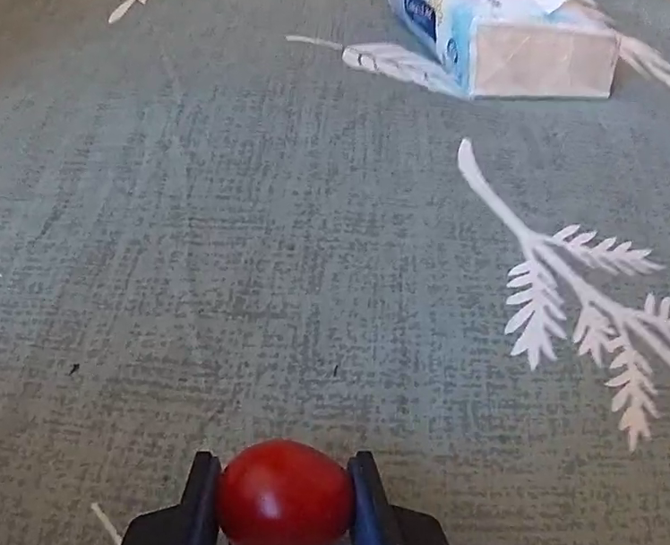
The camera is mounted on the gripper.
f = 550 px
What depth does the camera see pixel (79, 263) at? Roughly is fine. 18 cm.
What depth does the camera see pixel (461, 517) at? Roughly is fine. 13 cm.
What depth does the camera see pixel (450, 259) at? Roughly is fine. 19 cm.
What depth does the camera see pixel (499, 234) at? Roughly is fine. 19 cm.
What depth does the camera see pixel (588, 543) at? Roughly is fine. 12 cm.
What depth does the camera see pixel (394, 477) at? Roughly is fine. 13 cm.
